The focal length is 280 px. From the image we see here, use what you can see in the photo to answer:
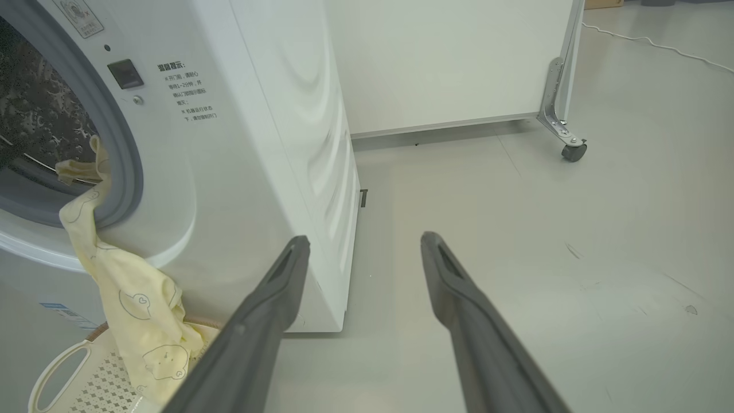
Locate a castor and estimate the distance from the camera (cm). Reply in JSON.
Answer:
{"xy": [567, 152], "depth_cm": 80.9}

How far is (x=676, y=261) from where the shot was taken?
53.3 cm

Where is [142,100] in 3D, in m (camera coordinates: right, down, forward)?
(-0.203, -0.096, 0.249)

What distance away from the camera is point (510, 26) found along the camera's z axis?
72.6cm

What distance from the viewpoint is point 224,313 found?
47.8 cm

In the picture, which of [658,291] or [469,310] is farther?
[658,291]

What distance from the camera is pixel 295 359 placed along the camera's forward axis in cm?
50.4

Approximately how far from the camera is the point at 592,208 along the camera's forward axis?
2.191 ft

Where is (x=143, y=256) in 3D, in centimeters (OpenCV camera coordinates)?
(-32.3, 7.3, 40.1)

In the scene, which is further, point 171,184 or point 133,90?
point 171,184

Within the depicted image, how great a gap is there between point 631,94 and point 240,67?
4.605ft

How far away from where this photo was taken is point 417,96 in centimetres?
85.1

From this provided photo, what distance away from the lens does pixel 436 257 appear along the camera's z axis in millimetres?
89

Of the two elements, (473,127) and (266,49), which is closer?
(266,49)

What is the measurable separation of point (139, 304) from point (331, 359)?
12.04 inches

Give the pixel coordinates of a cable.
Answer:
(649, 41)

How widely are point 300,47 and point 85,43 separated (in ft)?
0.762

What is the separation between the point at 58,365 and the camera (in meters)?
0.398

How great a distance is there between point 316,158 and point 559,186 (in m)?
0.658
